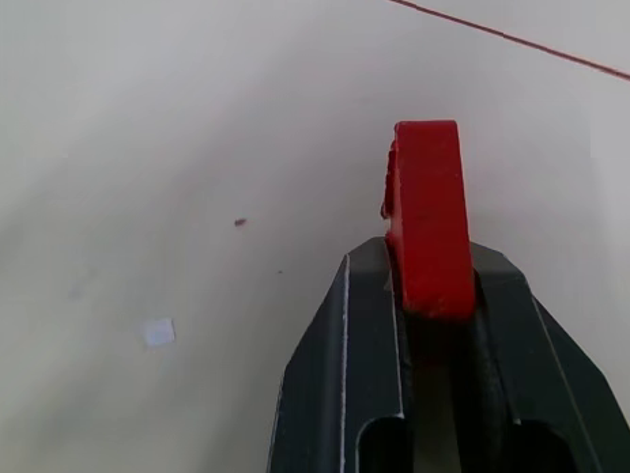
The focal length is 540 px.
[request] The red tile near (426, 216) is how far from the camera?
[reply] 76 millimeters
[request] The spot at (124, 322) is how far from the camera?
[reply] 103 millimeters
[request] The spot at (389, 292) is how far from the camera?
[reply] 71 millimeters
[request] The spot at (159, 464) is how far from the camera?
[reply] 90 millimeters
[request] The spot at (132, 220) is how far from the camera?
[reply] 115 millimeters
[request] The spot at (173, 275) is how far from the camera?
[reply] 108 millimeters
